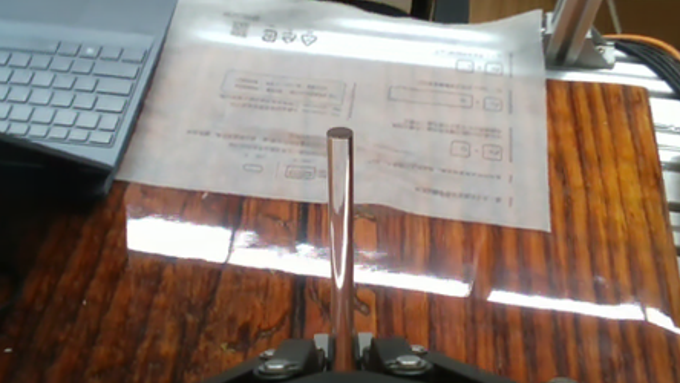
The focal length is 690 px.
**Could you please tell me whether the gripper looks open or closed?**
Closed around a rod

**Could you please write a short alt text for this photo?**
A gripper holds a shiny rod above a glossy wooden table with a printed sheet and part of a keyboard.

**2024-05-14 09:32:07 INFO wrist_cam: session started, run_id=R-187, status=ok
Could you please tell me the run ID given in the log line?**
The run ID in the log line is R-187.

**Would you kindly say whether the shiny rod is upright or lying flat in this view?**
Upright in the view

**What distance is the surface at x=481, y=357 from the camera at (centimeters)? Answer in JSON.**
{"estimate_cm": 47.1}

